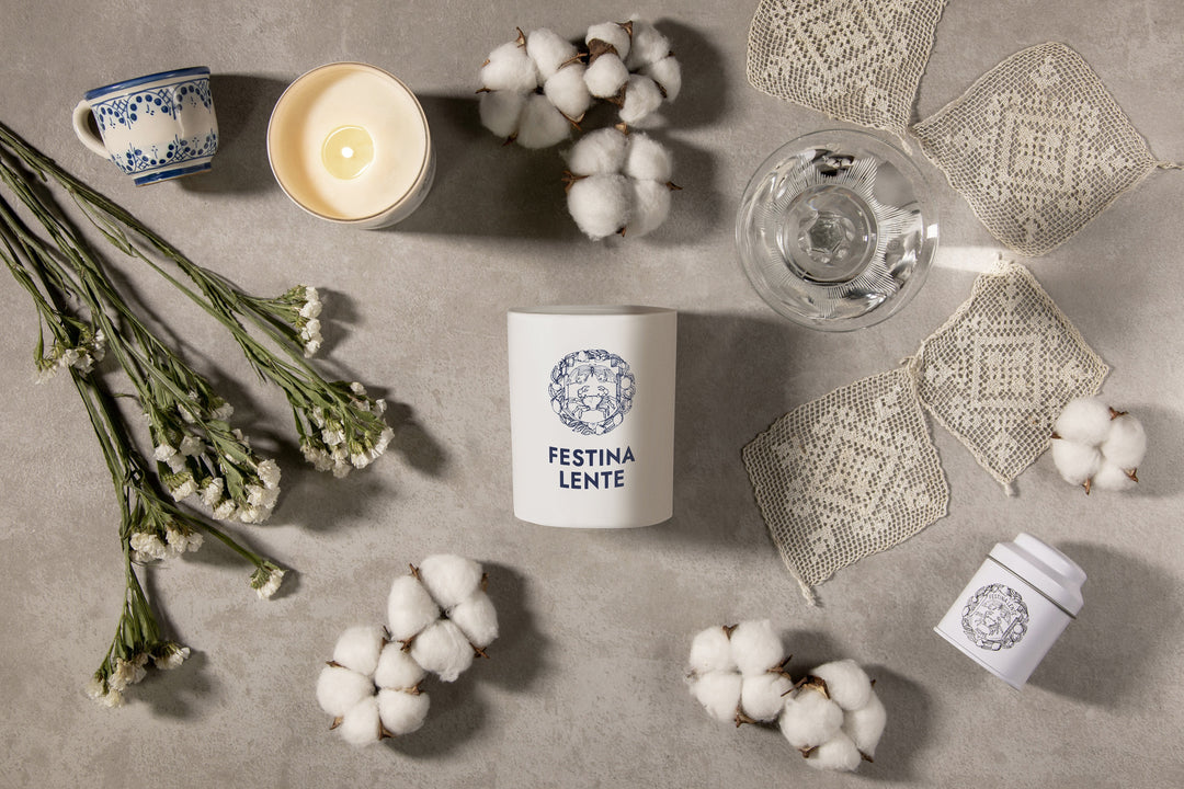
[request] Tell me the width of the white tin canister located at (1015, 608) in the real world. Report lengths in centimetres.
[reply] 5.4
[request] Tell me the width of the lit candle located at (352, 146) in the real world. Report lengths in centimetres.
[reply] 8.7
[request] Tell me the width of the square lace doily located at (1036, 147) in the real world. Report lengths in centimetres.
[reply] 11.6
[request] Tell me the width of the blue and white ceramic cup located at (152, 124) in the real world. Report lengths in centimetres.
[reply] 7.0
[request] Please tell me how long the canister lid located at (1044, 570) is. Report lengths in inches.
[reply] 2.1
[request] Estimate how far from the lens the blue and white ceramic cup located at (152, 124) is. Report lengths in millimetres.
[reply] 468
